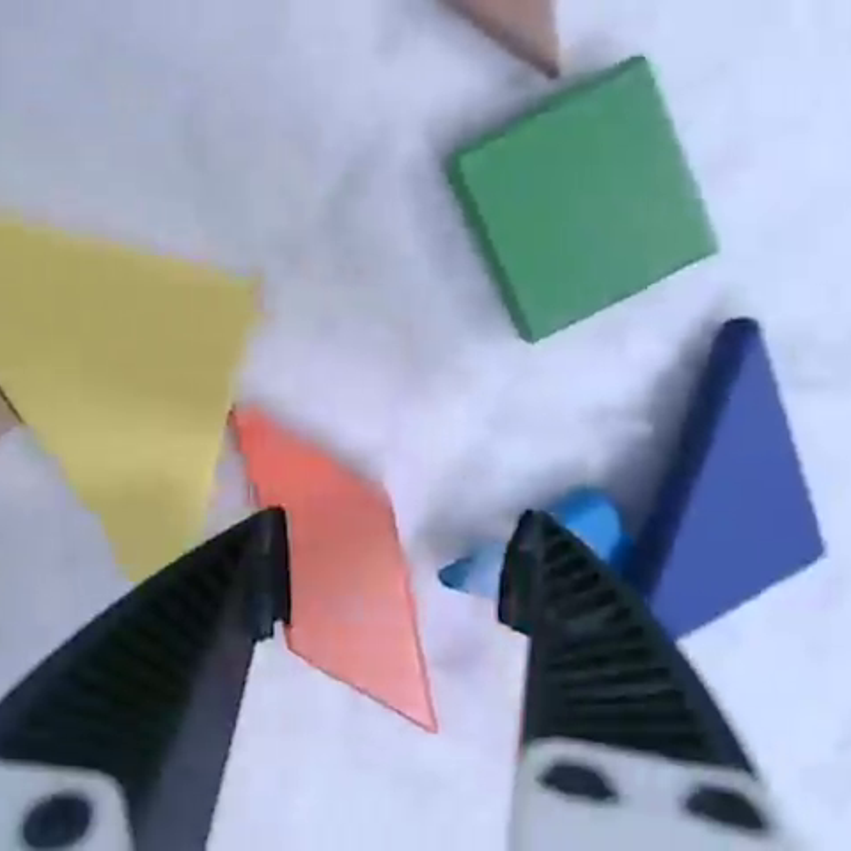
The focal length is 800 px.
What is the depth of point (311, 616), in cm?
15.3
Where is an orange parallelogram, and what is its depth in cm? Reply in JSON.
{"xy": [343, 568], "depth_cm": 15.2}
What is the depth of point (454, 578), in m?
0.155
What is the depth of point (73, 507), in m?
0.154
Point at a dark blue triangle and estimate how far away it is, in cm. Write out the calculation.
Location: (733, 470)
Edge pixels: (672, 461), (817, 525)
Size in the image = √((817 − 672)² + (525 − 461)²) = 158 px
True size ≈ 2.9 cm
Depth = focal length × true size / size in the image = 800 × 2.9 / 158 = 14.7 cm
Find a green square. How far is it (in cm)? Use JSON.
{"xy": [589, 197], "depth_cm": 13.3}
